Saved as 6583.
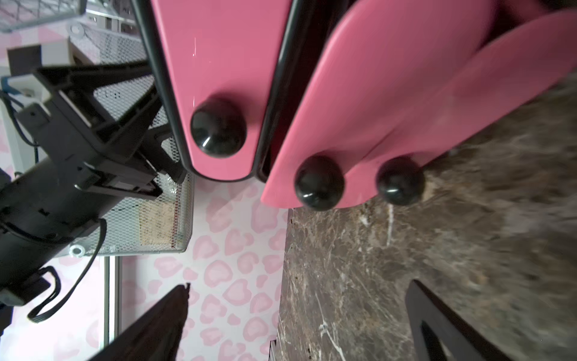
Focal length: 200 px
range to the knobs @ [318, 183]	10.9 centimetres
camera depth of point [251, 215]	53.7 centimetres
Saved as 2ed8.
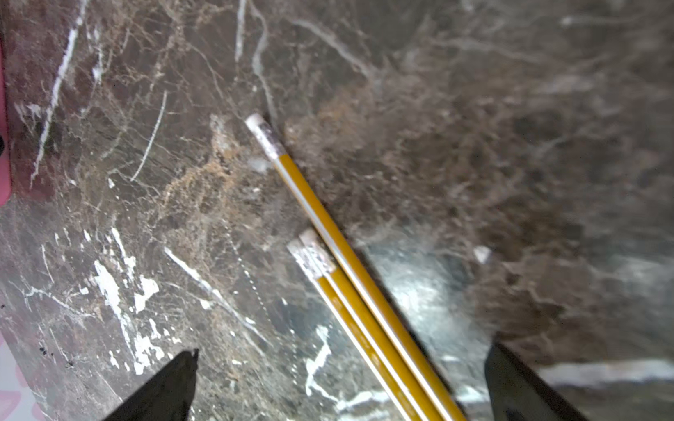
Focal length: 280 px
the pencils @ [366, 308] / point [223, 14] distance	12.6 centimetres
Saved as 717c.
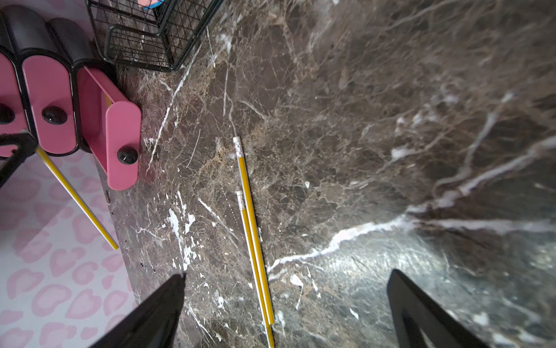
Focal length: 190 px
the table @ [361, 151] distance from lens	12.9 centimetres
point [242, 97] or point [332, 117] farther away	point [242, 97]
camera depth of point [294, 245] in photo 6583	45.6 centimetres
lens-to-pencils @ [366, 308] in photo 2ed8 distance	11.5 centimetres
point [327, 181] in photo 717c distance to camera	14.8 centimetres
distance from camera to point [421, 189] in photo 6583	13.0 centimetres
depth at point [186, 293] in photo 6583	9.2 centimetres
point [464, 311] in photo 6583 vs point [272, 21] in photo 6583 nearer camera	point [272, 21] in photo 6583
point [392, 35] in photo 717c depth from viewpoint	10.9 centimetres
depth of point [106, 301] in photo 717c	61.8 centimetres
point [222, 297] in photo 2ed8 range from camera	16.0 centimetres
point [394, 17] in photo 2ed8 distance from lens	8.5 centimetres
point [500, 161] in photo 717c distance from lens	9.2 centimetres
